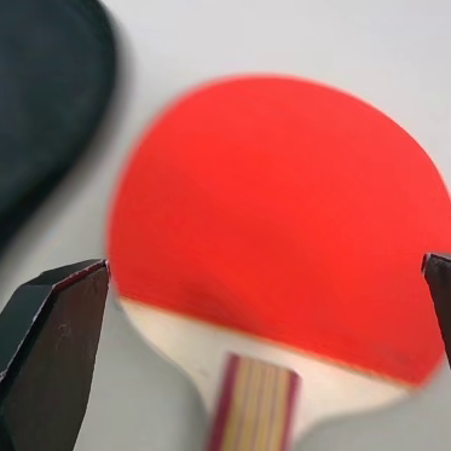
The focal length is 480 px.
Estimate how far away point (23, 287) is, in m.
0.077
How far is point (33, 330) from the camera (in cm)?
6.8
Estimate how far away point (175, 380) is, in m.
0.163
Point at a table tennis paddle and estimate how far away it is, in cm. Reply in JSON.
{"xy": [262, 311], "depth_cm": 17.1}
